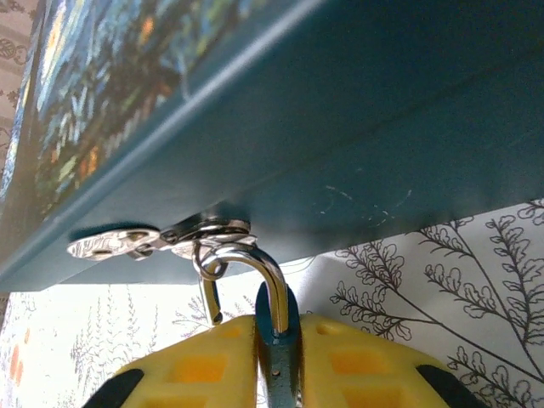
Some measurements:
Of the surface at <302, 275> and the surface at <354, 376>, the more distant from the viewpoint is the surface at <302, 275>.
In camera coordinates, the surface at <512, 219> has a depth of 7 cm.
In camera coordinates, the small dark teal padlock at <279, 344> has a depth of 8 cm.
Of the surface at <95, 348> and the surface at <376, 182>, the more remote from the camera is the surface at <95, 348>.
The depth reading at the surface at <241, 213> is 7 cm.
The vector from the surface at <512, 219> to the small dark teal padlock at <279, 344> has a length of 6 cm.
